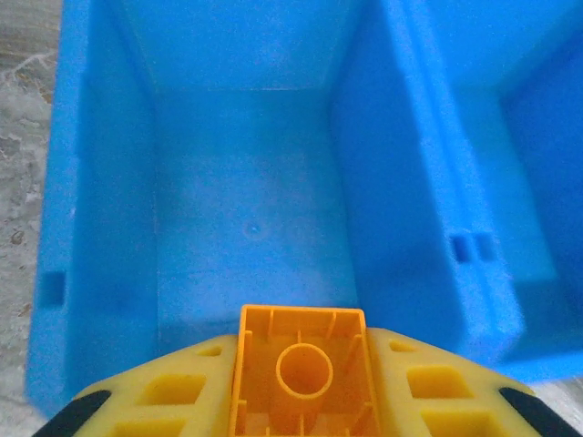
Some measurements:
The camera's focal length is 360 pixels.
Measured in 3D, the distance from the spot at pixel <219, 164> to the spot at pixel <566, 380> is 10.9 inches.
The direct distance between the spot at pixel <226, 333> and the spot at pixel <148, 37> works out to 7.3 inches.
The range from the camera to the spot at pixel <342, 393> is 3.6 inches.
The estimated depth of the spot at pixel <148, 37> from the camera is 8.4 inches.
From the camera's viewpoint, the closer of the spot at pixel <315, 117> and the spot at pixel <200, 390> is the spot at pixel <200, 390>.
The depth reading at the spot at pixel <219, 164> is 9.8 inches.
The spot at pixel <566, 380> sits 9.3 inches from the camera.
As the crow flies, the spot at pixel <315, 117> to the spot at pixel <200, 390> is 9.2 inches.
